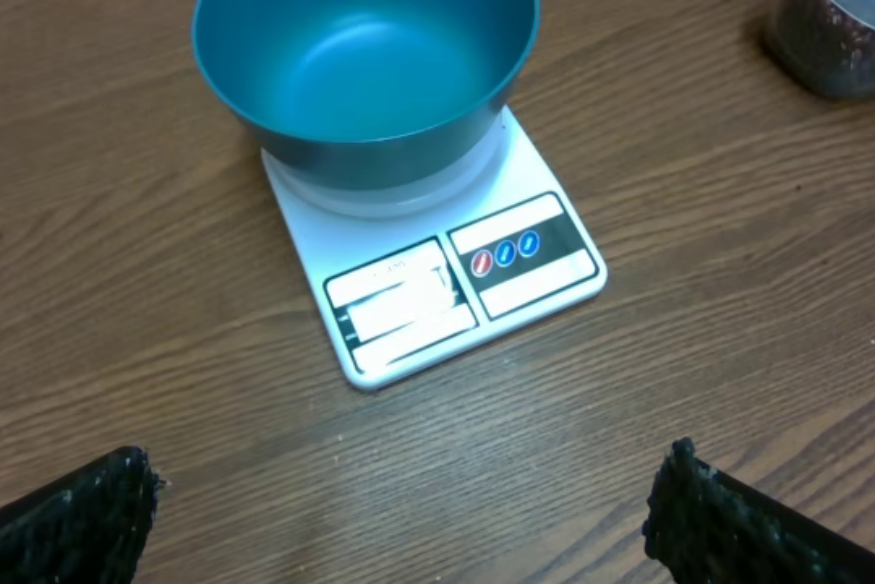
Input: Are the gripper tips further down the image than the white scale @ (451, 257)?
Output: Yes.
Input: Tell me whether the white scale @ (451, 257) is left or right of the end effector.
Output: Right.
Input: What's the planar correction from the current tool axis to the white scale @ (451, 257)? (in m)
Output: 0.022 m right and 0.037 m down.
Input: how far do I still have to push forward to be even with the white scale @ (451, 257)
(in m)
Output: 0.196 m.
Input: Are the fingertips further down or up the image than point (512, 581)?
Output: Up.
